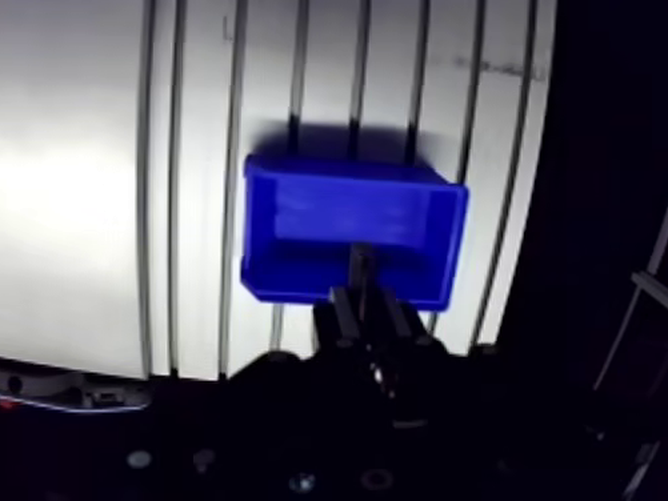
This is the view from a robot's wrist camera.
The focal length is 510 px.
1. From this vantage point, how far off is the point at (172, 247)? Use mm.
450 millimetres
2. At what distance from the camera does the point at (444, 283) appear? Use mm.
400 millimetres
3. Please report the distance between the lens and the point at (155, 303). Use mm.
463 millimetres
4. Which sits in front relative to the camera, the point at (24, 141) or the point at (392, 425)?
The point at (392, 425)
5. How much distance separates the camera from the point at (664, 369)? Use mm.
1751 millimetres
6. Next, the distance between the point at (392, 425) and the point at (664, 369). Use mm.
2188 millimetres
7. What is the depth value of the point at (275, 55)? Use mm.
394 millimetres
